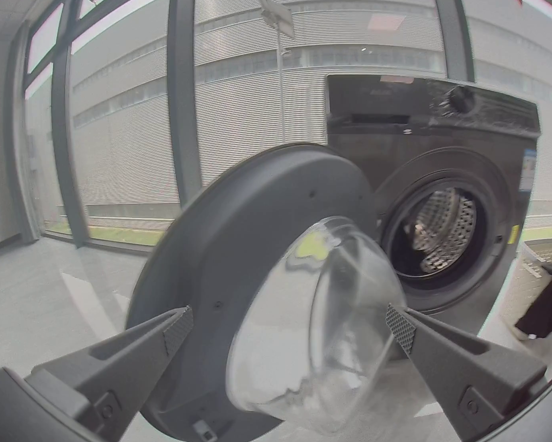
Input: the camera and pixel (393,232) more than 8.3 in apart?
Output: yes
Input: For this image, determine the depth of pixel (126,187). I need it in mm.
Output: about 1283 mm
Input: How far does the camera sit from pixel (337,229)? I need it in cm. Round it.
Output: about 24 cm
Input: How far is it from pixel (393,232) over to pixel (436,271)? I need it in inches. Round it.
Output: about 11 in
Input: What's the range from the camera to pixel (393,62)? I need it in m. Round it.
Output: about 0.75 m
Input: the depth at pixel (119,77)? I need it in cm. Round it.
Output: about 100 cm
